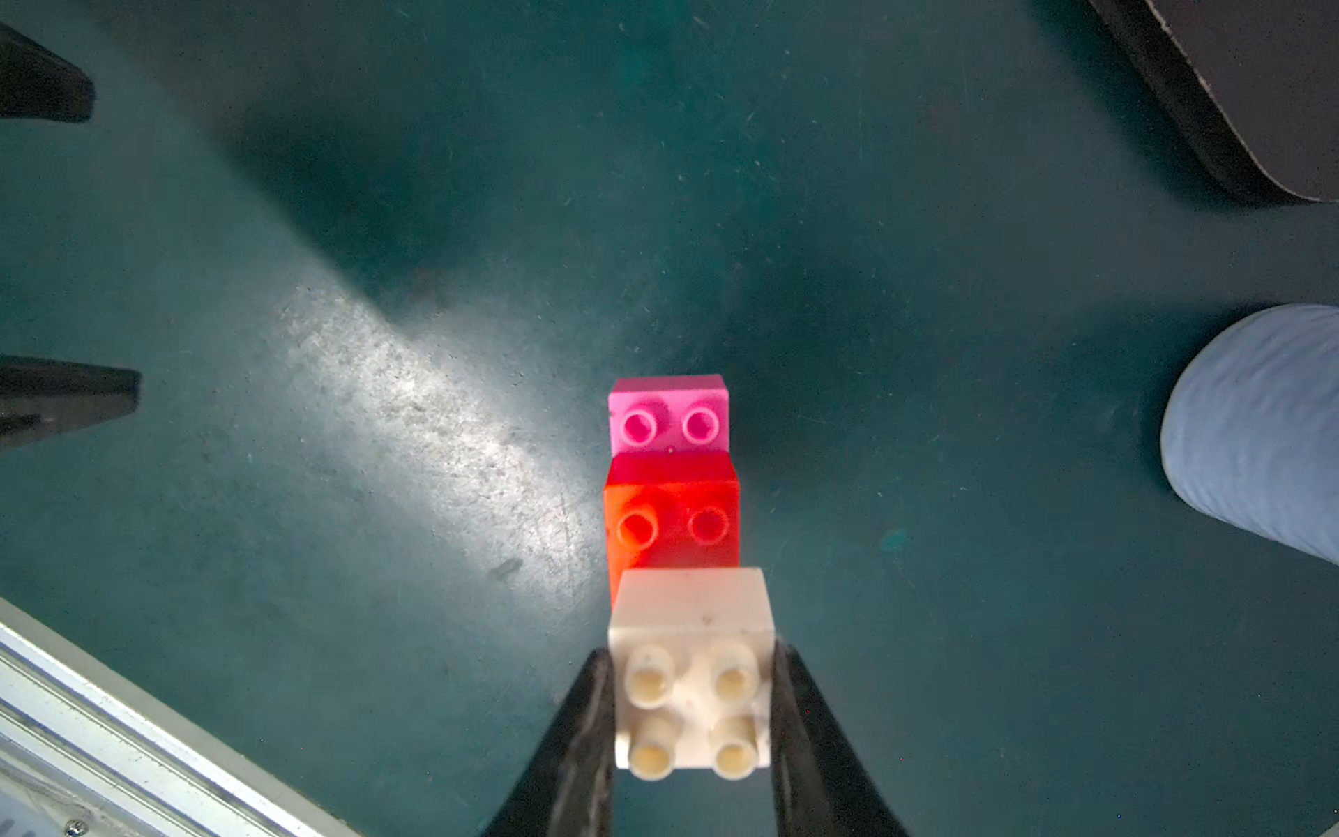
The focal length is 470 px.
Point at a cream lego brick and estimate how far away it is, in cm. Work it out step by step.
Pixel: (690, 626)
Edges: (616, 674), (770, 673)
Size in the image = sqrt((770 - 616)^2 + (674 - 673)^2) = 154 px
Physical size ≈ 2.8 cm
Depth = focal length * physical size / size in the image = 470 * 2.8 / 154 = 8.5 cm
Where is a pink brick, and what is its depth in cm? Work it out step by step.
Pixel: (667, 413)
Edges: (610, 416), (727, 412)
Size in the image = sqrt((727 - 610)^2 + (416 - 412)^2) = 117 px
Physical size ≈ 3.1 cm
Depth = focal length * physical size / size in the image = 470 * 3.1 / 117 = 12.5 cm
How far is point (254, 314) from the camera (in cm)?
21.0
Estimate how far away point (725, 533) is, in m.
0.107
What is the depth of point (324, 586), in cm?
24.2
